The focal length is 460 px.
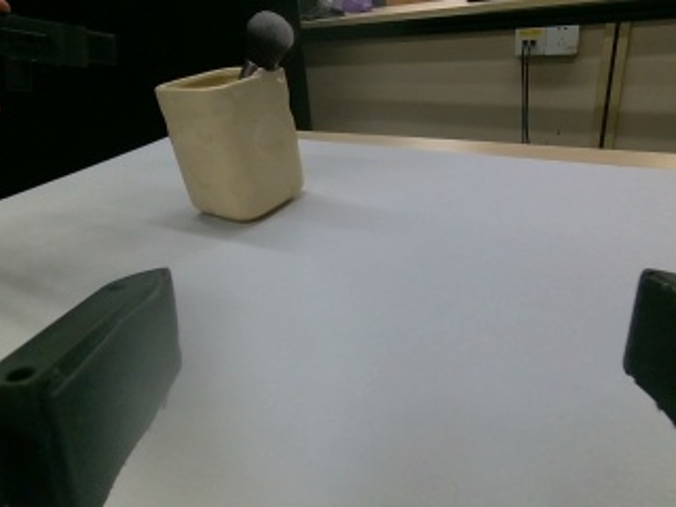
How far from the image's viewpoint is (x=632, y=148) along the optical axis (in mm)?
1298

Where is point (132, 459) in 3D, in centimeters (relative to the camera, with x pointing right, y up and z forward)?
(-8.6, -8.6, 19.5)

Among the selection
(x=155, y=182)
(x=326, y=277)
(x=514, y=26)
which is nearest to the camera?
(x=326, y=277)

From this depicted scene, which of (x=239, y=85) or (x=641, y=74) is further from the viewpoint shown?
(x=641, y=74)

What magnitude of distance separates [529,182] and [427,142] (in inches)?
8.20

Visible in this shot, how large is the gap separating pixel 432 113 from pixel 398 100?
13.1 centimetres

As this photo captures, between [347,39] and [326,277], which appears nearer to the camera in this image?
[326,277]

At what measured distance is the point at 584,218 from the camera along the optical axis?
30.8cm

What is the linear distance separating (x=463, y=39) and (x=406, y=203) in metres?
1.223

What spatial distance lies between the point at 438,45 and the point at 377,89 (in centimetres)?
26.7

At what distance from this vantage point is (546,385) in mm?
192

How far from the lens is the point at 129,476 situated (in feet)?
0.614

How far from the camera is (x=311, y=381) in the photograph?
216mm

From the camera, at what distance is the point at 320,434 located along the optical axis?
0.622 feet

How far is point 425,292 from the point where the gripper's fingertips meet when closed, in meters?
0.157

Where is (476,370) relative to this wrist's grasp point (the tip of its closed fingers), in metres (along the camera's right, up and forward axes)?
(0.049, -0.047, 0.094)

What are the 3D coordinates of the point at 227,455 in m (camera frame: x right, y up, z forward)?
(-0.045, -0.082, 0.188)

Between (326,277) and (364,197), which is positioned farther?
(364,197)

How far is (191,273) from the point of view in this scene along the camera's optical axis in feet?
1.056

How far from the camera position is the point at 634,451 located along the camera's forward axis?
0.526ft

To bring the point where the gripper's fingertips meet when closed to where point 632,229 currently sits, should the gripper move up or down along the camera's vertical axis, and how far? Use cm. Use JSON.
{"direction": "up", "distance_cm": 2.2}

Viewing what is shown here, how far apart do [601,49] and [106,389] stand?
1.491 metres

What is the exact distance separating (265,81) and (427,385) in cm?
25.6

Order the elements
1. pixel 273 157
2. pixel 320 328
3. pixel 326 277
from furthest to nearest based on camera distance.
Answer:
pixel 273 157 > pixel 326 277 > pixel 320 328

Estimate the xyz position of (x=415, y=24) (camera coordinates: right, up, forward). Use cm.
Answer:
(22.6, 66.6, 131.9)

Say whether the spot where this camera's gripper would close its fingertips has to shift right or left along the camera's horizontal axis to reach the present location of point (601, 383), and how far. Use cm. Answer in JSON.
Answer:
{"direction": "right", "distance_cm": 9.7}

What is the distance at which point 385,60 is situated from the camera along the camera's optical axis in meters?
1.537
